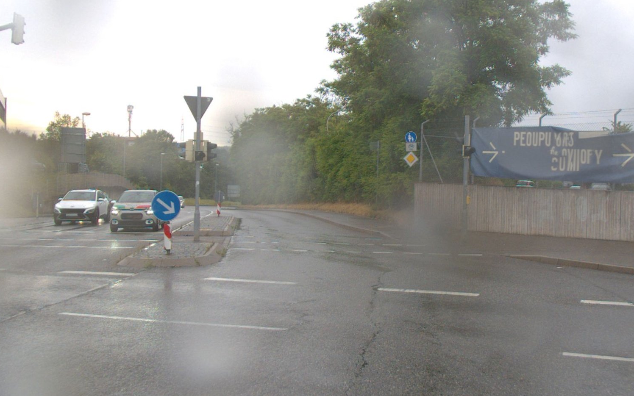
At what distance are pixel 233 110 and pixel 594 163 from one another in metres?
10.2

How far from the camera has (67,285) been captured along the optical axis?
1096 cm

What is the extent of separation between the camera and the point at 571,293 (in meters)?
9.90

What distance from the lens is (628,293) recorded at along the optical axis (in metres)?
9.77

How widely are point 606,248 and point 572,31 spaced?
44.2 feet

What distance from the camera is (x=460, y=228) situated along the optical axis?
22.3 m

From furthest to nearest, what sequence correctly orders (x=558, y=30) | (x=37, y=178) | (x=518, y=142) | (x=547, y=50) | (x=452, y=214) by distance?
1. (x=37, y=178)
2. (x=547, y=50)
3. (x=558, y=30)
4. (x=452, y=214)
5. (x=518, y=142)

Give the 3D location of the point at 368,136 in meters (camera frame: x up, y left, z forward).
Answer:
(3.44, -2.96, 39.57)

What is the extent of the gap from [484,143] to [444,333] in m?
15.3

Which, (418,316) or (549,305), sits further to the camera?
(549,305)

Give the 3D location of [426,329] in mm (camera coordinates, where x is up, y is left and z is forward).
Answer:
(-1366, -1195, 7410)

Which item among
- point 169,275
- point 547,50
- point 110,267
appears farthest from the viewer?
point 547,50

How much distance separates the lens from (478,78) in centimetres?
2863

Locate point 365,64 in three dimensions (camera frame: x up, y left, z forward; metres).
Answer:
(6.35, -2.40, 33.96)

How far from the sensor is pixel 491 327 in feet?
24.5

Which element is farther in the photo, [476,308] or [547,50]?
[547,50]

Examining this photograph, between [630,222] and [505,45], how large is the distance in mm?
8776

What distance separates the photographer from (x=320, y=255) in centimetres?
1549

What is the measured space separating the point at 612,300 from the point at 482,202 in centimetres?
1247

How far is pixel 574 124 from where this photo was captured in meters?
19.0

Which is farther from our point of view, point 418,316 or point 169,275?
point 169,275

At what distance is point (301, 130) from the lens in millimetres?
74451

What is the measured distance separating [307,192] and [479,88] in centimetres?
3597
